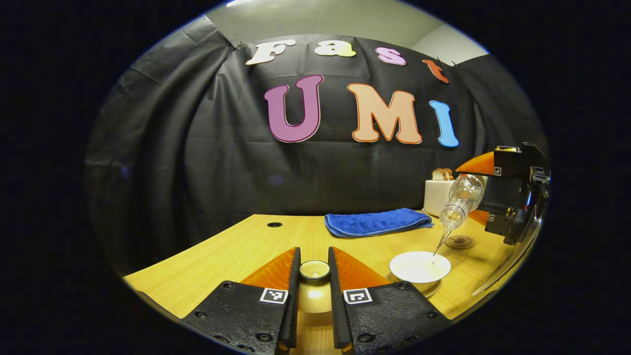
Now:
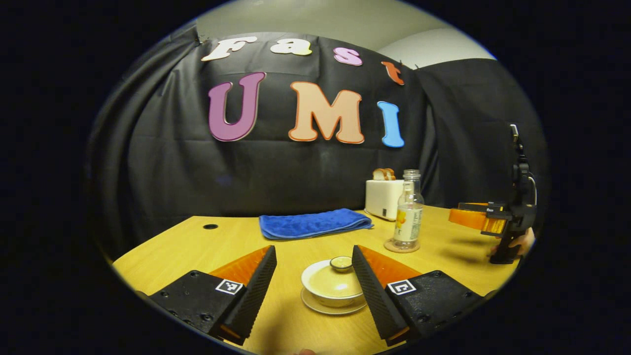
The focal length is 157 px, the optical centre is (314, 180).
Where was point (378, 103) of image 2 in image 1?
[430, 103]
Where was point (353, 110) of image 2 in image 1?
[409, 111]
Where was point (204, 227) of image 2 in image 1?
[268, 225]
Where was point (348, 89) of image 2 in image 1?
[401, 90]
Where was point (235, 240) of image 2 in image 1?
[304, 238]
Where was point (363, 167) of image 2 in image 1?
[422, 167]
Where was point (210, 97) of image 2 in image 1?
[267, 100]
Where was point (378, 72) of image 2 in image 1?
[423, 71]
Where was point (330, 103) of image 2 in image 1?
[387, 104]
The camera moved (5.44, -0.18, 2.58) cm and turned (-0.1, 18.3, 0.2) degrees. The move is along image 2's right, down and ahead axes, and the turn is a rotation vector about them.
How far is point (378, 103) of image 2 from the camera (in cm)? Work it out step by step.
In image 1: (430, 103)
Lens distortion: too large to triangulate
Estimated depth ≈ 66.7 cm
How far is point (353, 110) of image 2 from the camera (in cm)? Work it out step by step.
In image 1: (409, 111)
Lens distortion: too large to triangulate
Estimated depth ≈ 63.8 cm
